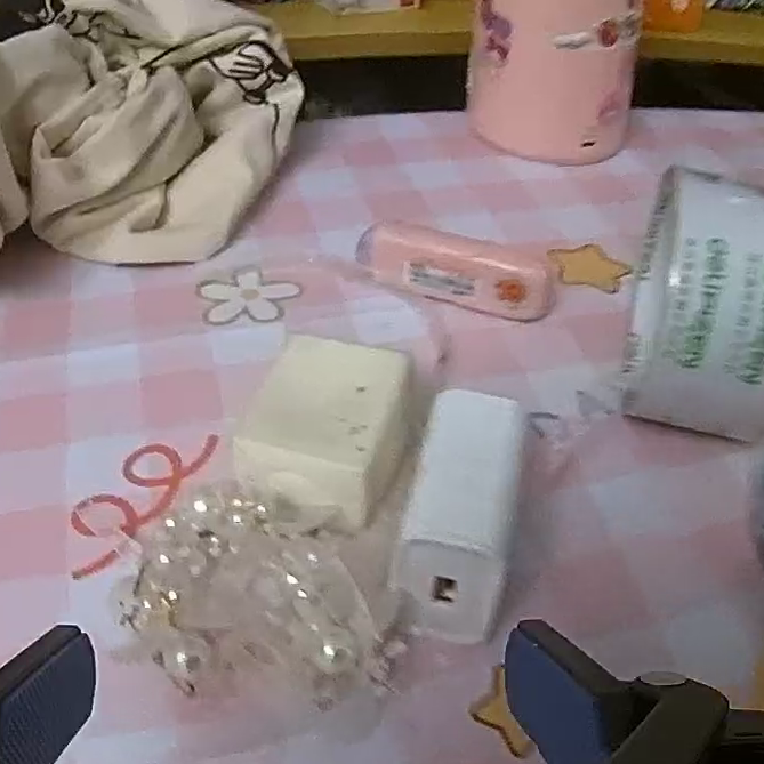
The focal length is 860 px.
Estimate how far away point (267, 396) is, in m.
0.248
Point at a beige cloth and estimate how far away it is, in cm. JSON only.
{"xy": [25, 75], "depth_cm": 30.0}
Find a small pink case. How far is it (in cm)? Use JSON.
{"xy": [453, 271], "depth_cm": 31.2}
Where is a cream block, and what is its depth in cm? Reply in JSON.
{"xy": [328, 410], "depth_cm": 24.5}
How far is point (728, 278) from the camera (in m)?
0.218
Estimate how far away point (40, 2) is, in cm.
30.2
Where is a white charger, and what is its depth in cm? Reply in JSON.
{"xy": [463, 517], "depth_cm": 19.8}
